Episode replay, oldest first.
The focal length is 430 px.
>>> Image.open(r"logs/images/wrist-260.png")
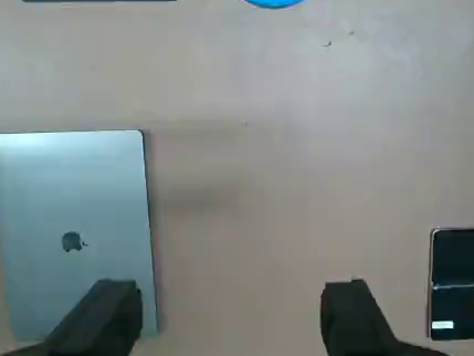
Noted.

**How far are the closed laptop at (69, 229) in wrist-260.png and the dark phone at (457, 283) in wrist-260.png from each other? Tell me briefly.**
Looks like 21.9 inches.

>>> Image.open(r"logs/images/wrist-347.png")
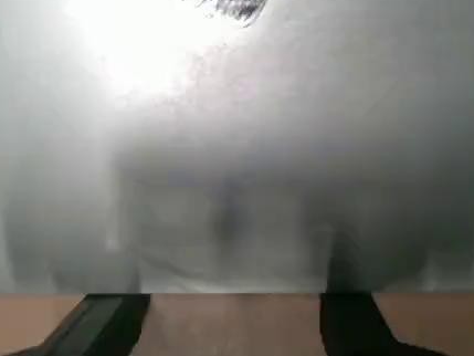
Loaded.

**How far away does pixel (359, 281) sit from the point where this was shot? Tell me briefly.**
Roughly 5.1 inches from the viewpoint.

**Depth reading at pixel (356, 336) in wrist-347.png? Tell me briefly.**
4.1 inches or so.

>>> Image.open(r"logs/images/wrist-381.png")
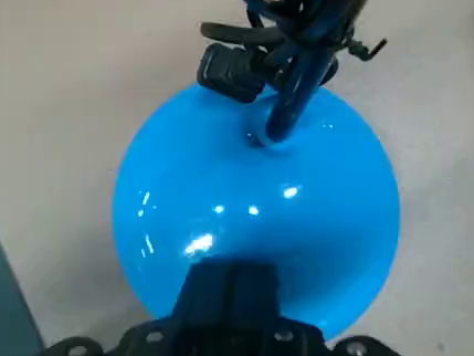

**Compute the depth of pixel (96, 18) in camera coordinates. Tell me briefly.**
Looks like 9.1 inches.

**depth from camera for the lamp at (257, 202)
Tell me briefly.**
Depth: 8.0 inches.

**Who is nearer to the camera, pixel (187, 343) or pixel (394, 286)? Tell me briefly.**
Closer: pixel (187, 343)

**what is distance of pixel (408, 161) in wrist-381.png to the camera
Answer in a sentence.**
It's 8.7 inches away.

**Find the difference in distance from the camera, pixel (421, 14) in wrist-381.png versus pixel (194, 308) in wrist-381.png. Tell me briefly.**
Roughly 4.8 inches farther from the camera.

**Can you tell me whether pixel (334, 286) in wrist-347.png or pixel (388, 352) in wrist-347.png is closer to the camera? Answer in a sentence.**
Pixel (388, 352) in wrist-347.png is in front.

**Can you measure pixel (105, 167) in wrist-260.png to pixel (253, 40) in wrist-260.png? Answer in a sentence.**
My estimate is 10.3 inches.

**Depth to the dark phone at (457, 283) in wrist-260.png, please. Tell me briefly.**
23.7 inches.

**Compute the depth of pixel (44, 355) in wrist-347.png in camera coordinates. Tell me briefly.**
About 3.9 inches.

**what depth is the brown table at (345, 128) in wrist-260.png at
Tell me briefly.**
22.3 inches or so.

